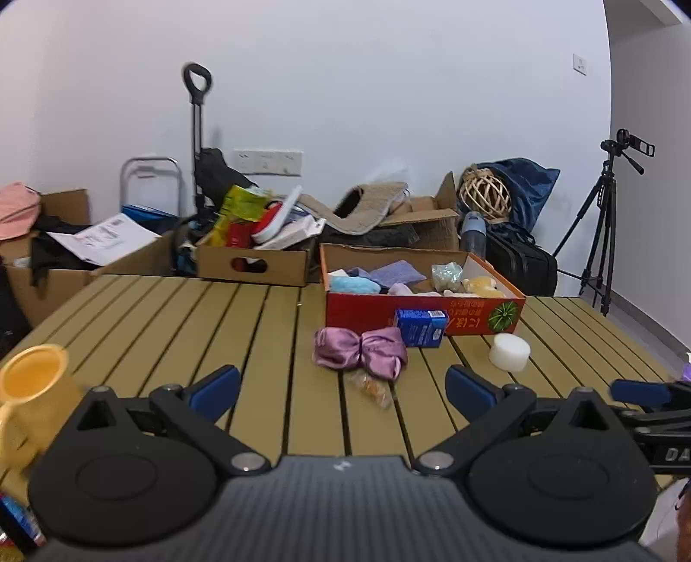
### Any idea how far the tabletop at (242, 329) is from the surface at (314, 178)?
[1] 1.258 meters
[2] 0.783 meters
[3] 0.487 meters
2

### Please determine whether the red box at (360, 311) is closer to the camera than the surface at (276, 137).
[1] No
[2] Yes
2

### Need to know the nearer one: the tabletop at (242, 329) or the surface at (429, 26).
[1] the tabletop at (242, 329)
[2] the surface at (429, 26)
1

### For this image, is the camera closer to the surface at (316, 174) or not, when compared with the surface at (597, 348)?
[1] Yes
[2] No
2

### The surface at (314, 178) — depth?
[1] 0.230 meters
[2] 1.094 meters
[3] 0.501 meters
2

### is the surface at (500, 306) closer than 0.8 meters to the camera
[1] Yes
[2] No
1

